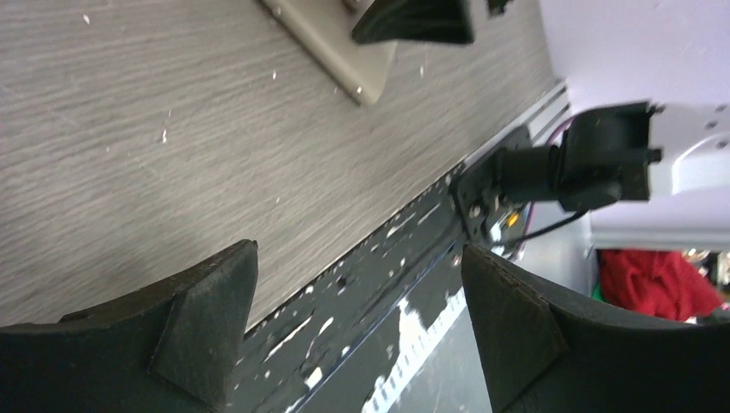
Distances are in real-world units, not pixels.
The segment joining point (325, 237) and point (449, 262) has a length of 5.8 inches.
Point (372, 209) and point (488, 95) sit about 9.3 inches from each other.
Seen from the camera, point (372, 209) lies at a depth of 11.3 inches.
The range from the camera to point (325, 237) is 10.0 inches.
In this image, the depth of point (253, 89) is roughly 8.7 inches.
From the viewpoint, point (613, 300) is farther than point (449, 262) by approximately 11.5 inches.
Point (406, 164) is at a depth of 12.5 inches.
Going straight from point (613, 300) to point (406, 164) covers 21.8 inches.
